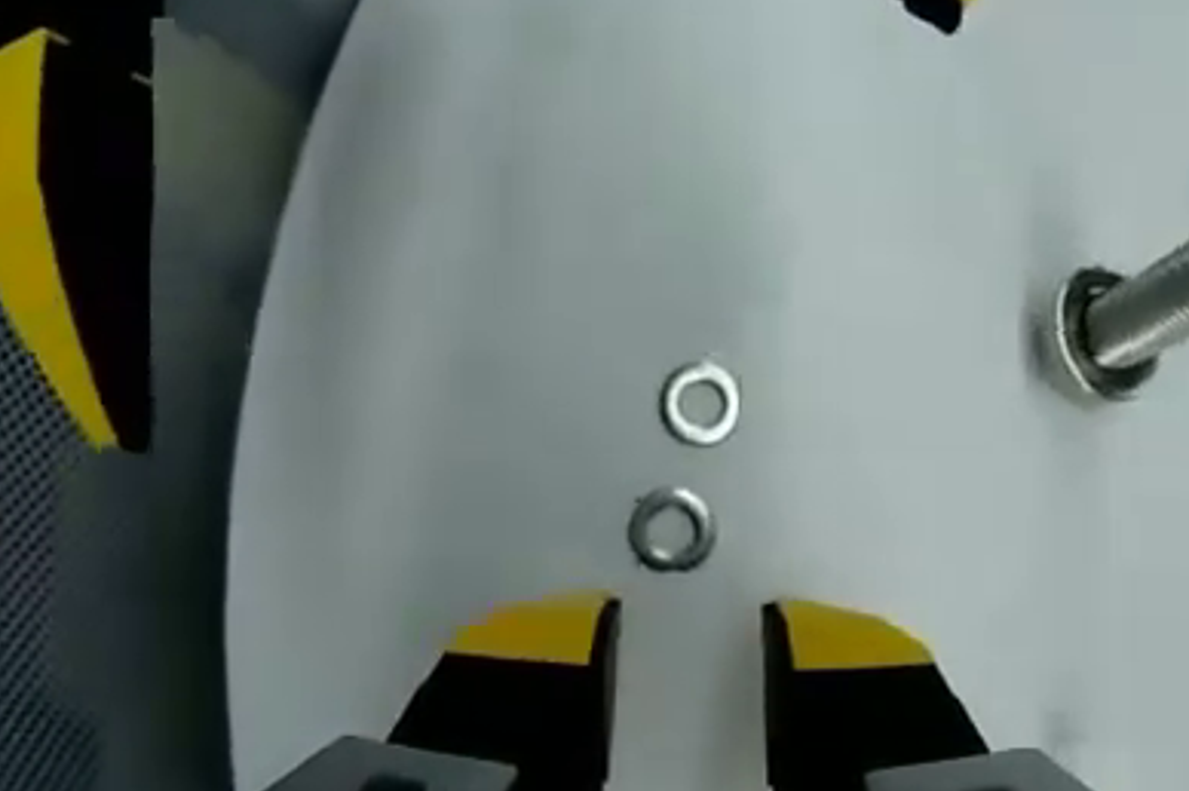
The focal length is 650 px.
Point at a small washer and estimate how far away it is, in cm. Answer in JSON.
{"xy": [706, 369], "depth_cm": 15.2}
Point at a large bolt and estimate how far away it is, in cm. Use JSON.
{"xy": [1113, 323], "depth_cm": 12.5}
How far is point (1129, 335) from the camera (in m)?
0.121
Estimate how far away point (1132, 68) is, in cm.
18.4
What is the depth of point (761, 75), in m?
0.178
